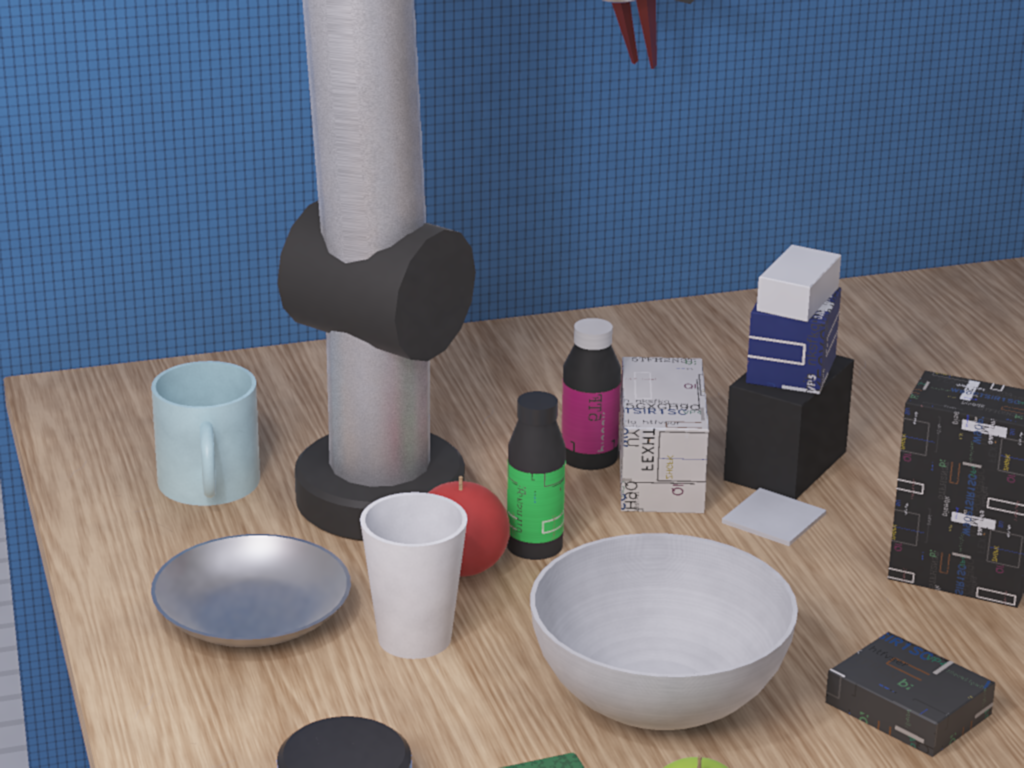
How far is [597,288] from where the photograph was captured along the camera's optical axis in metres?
2.15

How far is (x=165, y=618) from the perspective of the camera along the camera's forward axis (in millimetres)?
1680

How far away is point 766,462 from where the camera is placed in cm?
183.9

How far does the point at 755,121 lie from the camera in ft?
6.95

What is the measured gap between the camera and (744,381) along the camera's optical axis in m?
1.84

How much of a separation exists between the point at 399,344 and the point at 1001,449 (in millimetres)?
435

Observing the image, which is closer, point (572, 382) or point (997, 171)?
point (572, 382)

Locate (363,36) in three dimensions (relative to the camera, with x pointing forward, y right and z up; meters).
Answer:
(1.608, -0.102, 0.238)

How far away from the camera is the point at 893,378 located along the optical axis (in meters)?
2.03

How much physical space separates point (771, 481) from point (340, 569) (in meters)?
0.36

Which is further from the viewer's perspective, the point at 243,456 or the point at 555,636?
the point at 243,456

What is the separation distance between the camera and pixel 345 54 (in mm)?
1616

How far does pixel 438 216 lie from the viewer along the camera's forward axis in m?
2.07

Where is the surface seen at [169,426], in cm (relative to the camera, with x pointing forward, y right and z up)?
(180.1, -26.3, -3.3)

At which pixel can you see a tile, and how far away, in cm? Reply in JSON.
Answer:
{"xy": [774, 516], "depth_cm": 181.2}

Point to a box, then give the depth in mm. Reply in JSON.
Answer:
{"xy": [798, 283], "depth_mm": 1782}

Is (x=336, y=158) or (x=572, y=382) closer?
(x=336, y=158)

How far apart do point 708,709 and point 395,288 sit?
0.38 meters

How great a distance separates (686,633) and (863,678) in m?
0.14
